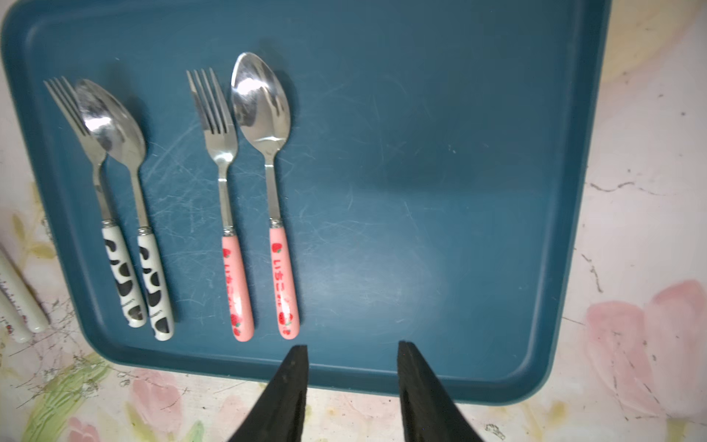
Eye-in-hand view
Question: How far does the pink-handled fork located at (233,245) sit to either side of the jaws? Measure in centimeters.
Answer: 8.7 centimeters to the left

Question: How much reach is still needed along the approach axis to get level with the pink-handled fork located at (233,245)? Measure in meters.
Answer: 0.091 meters

